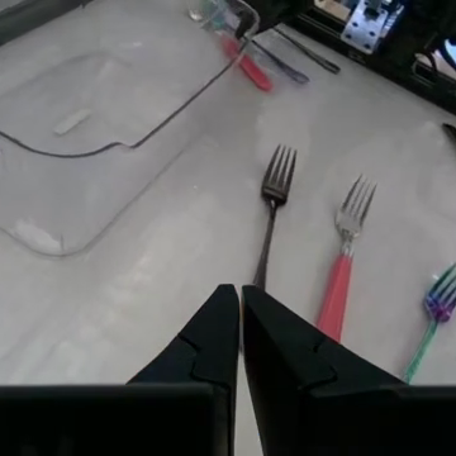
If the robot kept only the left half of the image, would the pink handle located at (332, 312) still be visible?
no
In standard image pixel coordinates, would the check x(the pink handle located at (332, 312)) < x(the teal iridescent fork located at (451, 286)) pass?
yes
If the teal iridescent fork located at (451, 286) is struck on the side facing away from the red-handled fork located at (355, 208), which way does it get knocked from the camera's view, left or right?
left
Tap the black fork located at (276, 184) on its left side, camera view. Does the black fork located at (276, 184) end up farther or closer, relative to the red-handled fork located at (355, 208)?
closer
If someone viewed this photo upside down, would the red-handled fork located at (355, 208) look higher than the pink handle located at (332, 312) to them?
no
